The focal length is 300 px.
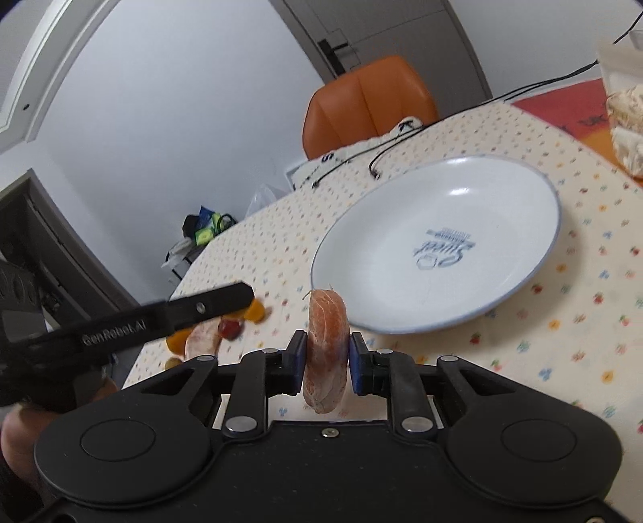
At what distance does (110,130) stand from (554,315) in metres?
2.555

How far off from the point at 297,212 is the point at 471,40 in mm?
1593

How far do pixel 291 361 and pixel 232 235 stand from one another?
57.0cm

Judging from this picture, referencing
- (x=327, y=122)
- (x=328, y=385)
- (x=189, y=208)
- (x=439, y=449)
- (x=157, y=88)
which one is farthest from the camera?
(x=189, y=208)

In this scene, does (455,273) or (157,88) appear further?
(157,88)

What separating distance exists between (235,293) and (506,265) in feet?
0.604

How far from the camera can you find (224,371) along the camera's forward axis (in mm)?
90

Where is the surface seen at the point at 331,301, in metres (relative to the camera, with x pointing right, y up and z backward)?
(0.000, -0.016, -0.133)

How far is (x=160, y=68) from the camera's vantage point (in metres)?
1.403

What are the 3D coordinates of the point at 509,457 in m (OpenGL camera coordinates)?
(0.033, -0.036, -0.040)

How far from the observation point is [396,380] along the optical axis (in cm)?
8.0

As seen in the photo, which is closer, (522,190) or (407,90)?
(522,190)

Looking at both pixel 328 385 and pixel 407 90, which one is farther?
pixel 407 90

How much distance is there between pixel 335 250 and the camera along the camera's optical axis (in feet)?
0.919

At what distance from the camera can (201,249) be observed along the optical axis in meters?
2.045

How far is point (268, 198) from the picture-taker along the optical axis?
67.36 inches

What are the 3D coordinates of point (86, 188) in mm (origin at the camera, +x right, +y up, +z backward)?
(-2142, 679, -1916)

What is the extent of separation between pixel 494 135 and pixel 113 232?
285.5 centimetres

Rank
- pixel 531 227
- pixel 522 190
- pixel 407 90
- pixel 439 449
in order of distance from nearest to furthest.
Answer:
1. pixel 439 449
2. pixel 531 227
3. pixel 522 190
4. pixel 407 90

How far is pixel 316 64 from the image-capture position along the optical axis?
1417mm

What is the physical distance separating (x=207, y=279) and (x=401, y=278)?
0.375 m

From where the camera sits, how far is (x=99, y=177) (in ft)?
6.108

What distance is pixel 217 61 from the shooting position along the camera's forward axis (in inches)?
55.43
